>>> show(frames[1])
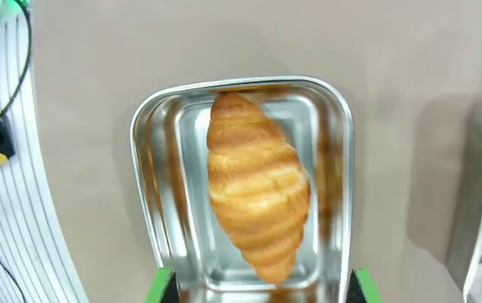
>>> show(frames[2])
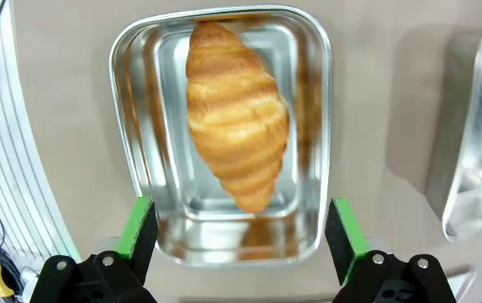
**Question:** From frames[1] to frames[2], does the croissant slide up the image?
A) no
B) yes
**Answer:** B

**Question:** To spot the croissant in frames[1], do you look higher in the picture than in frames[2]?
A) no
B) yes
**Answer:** A

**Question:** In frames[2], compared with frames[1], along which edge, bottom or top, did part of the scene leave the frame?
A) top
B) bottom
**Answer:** A

